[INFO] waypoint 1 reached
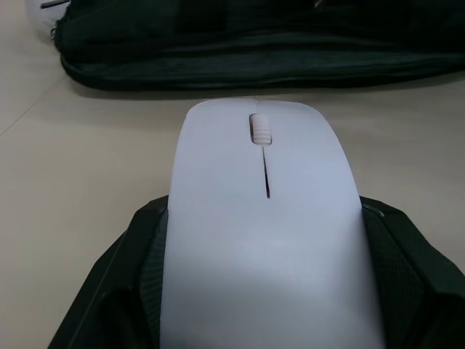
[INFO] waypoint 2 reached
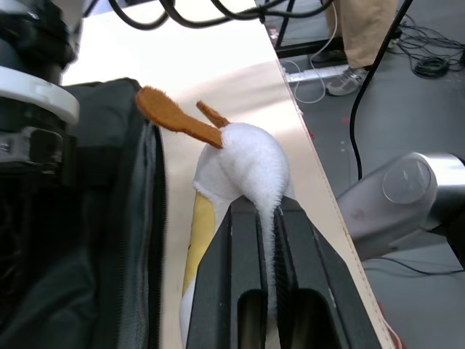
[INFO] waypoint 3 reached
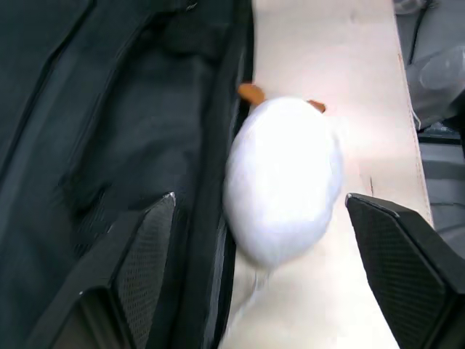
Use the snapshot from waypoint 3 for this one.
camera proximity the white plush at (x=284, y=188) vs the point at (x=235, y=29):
the white plush at (x=284, y=188)
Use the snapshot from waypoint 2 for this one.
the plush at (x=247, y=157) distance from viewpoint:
9 cm
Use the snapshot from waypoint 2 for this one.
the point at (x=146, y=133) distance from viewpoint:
23 cm
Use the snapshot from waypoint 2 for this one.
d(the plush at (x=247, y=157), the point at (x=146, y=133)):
16 cm
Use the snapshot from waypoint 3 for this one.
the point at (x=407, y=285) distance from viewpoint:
7 cm
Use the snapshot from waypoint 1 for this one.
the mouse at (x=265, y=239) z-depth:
7 cm
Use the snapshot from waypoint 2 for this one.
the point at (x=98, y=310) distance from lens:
14 cm
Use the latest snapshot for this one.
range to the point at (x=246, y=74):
21 cm
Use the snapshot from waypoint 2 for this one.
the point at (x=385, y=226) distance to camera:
35 cm
